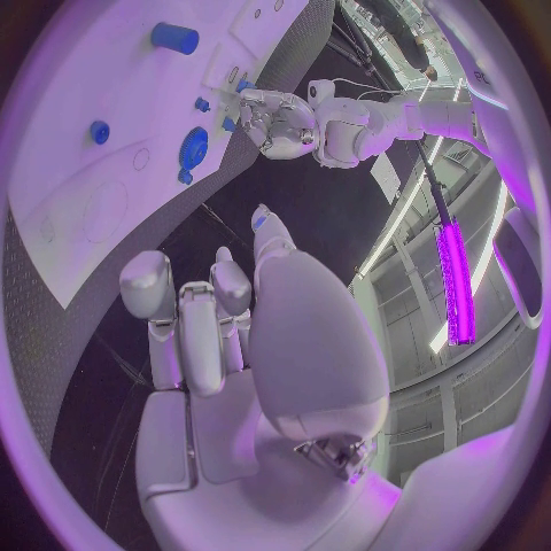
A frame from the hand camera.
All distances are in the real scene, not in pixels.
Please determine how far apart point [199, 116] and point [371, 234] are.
~1.311 meters
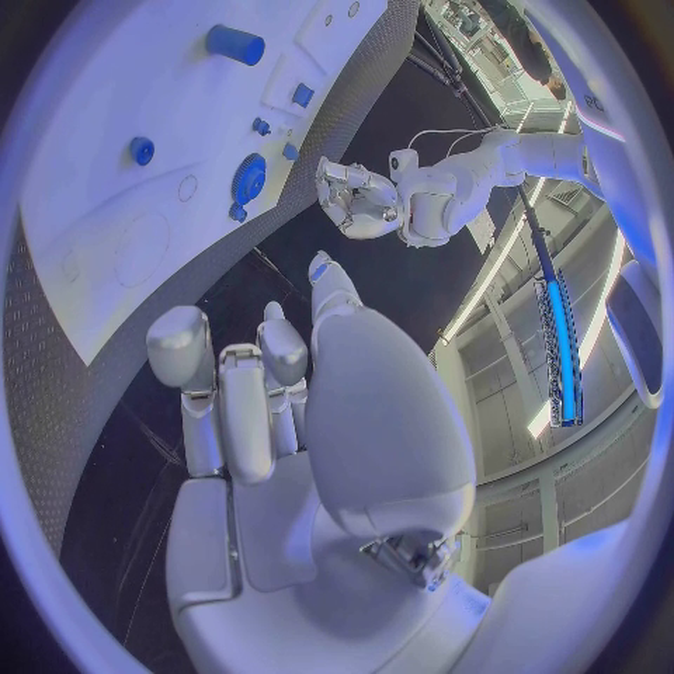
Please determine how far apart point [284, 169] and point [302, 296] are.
~0.744 meters
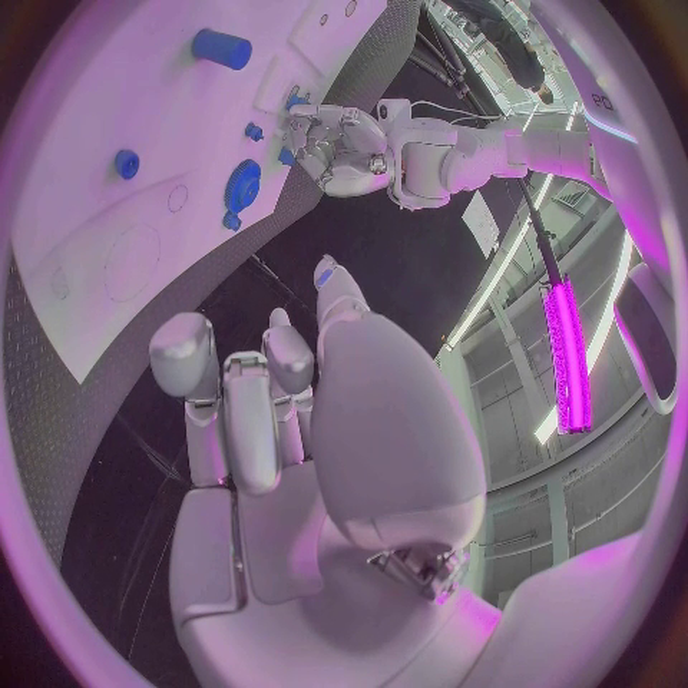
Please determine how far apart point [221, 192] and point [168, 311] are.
~0.143 meters
